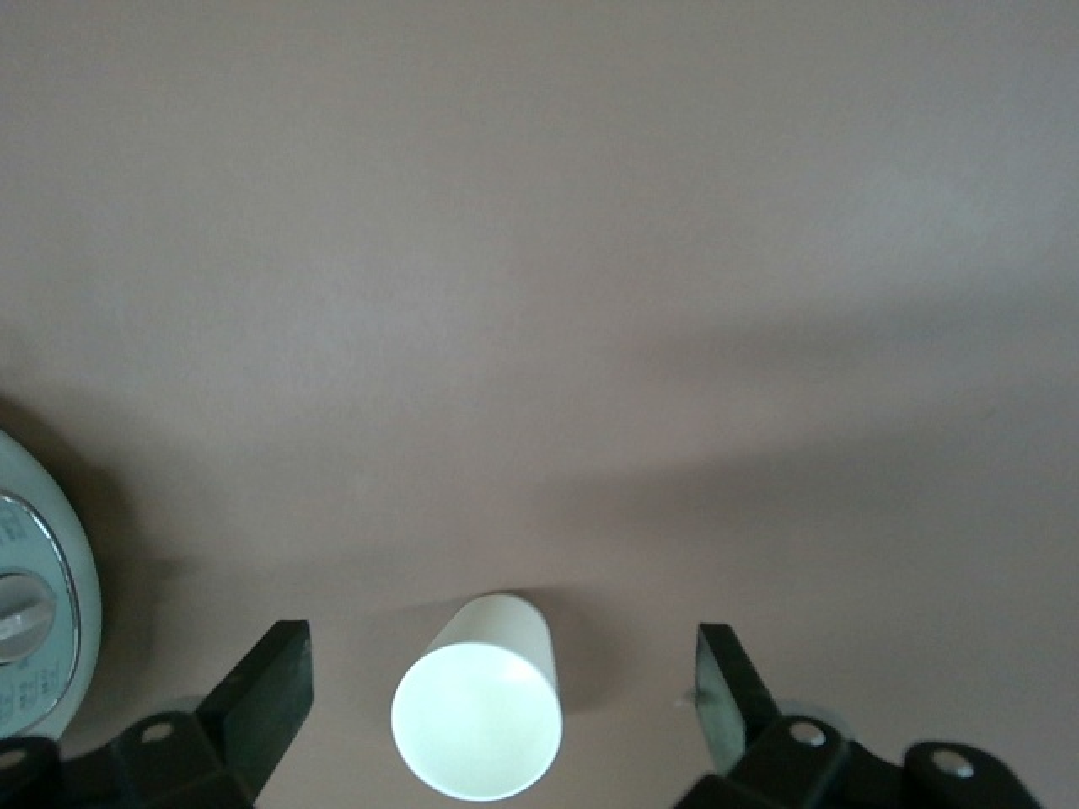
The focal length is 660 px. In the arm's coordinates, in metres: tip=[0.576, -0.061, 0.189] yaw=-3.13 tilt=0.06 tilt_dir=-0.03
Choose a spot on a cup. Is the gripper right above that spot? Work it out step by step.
Cup: pixel (477, 712)
Where the gripper would land: (549, 494)
Offset right in the picture ~ -0.029 m
Offset up in the picture ~ -0.081 m
Picture right, in the arm's axes = (cos(yaw), sin(yaw)) = (cos(-3.13), sin(-3.13)) = (-1.000, -0.012)
Picture up, in the arm's axes = (-sin(yaw), cos(yaw)) = (0.012, -1.000)
Move = offset right * picture right + offset up * picture up = -0.029 * (-1.000, -0.012) + (-0.081) * (0.012, -1.000) = (0.028, 0.081) m
Target = tip + move = (0.576, -0.061) + (0.028, 0.081) = (0.604, 0.020) m
Distance to move = sqrt(0.028**2 + 0.081**2) = 0.086 m
Lined up (within 0.02 m)? 0.086 >= 0.02, so no
